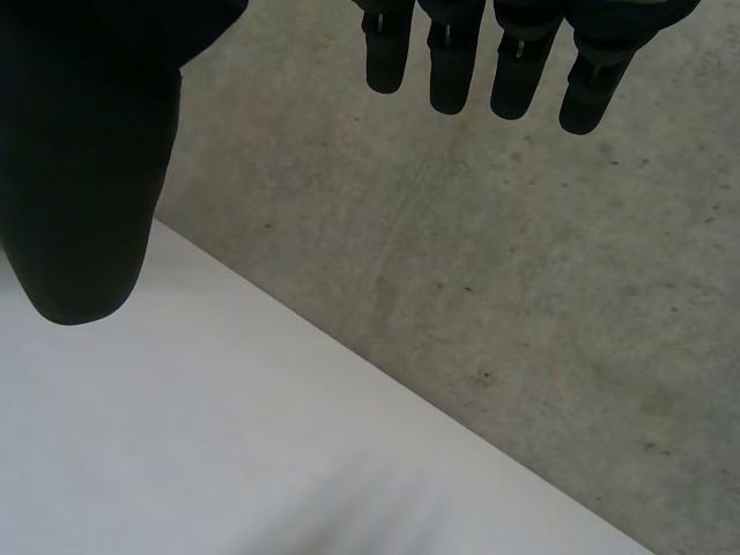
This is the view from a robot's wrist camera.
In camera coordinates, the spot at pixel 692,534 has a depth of 51.8 centimetres.
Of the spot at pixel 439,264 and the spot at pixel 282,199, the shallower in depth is the spot at pixel 439,264.
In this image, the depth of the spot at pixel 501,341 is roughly 60.9 centimetres.
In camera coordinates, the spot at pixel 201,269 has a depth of 73.8 centimetres.
